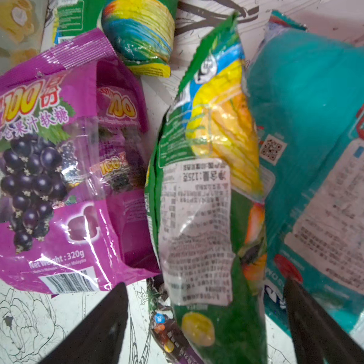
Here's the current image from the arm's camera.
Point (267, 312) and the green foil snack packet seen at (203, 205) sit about 8.3 centimeters from each other.
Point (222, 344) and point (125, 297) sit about 4.5 centimeters from each other.
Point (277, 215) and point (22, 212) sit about 18.0 centimeters from each other.
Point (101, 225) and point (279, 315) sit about 12.4 centimeters from each other.
